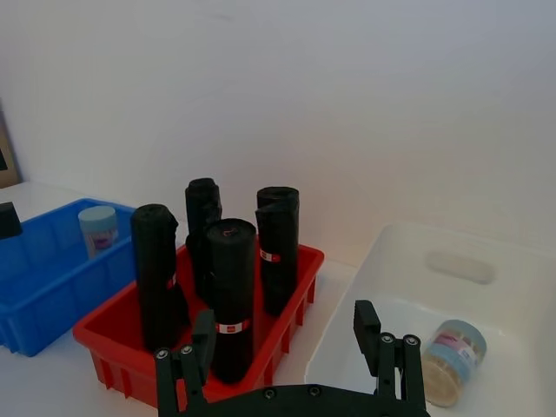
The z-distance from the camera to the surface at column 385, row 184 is 47cm.
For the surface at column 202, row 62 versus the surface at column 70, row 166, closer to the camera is the surface at column 202, row 62.
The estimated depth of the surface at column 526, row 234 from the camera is 41cm.
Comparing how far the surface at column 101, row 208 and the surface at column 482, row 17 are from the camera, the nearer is the surface at column 482, row 17.
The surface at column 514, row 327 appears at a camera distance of 39cm.
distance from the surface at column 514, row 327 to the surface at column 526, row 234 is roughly 11cm
